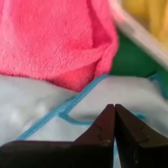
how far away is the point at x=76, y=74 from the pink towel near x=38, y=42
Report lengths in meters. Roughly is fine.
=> 0.05
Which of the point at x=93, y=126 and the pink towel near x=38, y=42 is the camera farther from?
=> pink towel near x=38, y=42
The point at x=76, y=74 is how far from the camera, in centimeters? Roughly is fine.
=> 16
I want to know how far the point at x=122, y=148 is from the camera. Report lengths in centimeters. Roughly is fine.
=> 8
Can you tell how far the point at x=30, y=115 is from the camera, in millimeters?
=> 165
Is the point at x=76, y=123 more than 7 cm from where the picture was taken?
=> yes
